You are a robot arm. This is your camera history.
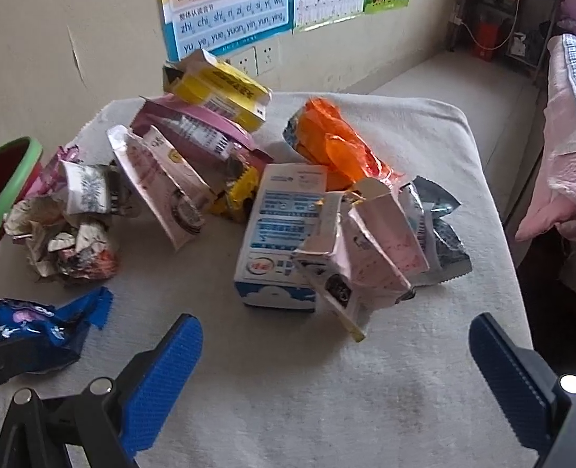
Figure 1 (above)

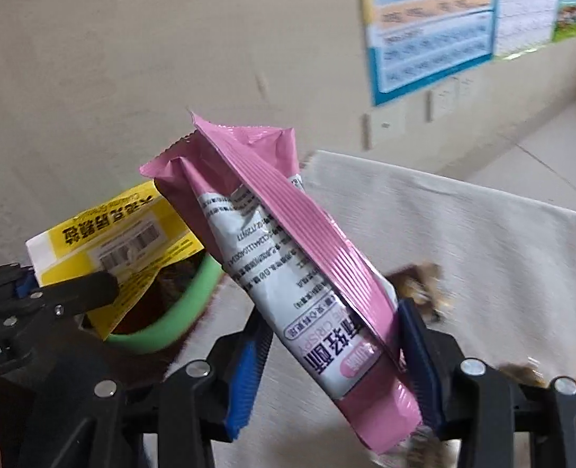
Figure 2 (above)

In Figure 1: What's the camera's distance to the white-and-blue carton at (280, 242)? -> 21.3 centimetres
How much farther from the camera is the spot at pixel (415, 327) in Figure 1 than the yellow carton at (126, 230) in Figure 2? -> 4.1 centimetres
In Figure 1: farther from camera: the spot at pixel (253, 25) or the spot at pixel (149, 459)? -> the spot at pixel (253, 25)
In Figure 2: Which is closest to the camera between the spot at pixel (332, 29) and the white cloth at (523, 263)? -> the white cloth at (523, 263)
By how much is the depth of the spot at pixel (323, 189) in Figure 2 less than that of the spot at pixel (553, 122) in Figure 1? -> 7.8 centimetres
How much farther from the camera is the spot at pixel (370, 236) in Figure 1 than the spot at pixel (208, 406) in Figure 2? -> 11.1 centimetres
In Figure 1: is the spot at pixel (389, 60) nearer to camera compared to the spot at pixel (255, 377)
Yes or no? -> no
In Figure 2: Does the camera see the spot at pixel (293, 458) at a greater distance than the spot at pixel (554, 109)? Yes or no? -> no
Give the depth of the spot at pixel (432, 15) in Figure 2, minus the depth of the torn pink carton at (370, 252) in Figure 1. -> 28.7 centimetres
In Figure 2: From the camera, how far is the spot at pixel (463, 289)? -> 27.9 centimetres
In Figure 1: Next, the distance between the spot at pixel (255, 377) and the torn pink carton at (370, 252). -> 10.7 centimetres
